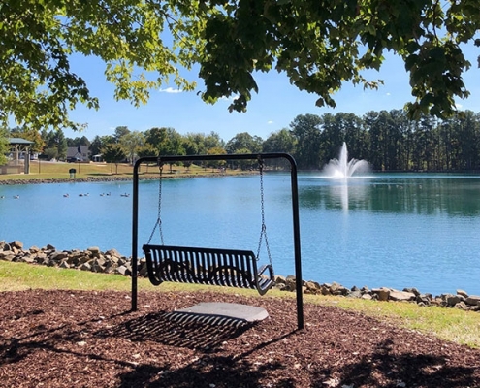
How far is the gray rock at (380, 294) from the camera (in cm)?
857.0
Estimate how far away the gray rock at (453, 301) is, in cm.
856.2
